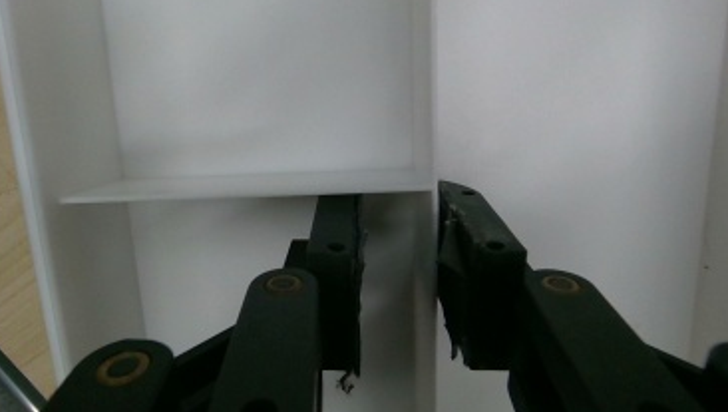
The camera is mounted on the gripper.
**Compute the depth of the point at x=180, y=178 in camera coordinates.
(a) 11.4 inches
(b) 18.7 inches
(c) 4.3 inches
(d) 7.0 inches**
(c) 4.3 inches

**How far does the camera sit from the point at x=112, y=98?
(a) 7.9 inches
(b) 2.2 inches
(c) 4.2 inches**
(c) 4.2 inches

**Distance between the point at x=112, y=98 and the point at x=142, y=92 please**
0.3 inches

**Okay, how far behind the point at x=345, y=285 does the point at x=587, y=182 sit?
(a) 1.7 inches
(b) 0.8 inches**
(a) 1.7 inches

**What's the distance to the point at x=386, y=273 from the camera position?
(a) 1.4 inches
(b) 4.6 inches
(c) 2.1 inches
(d) 3.1 inches**
(b) 4.6 inches

**Camera distance of the point at x=96, y=38?
(a) 3.9 inches
(b) 1.8 inches
(c) 8.5 inches
(d) 18.5 inches**
(a) 3.9 inches

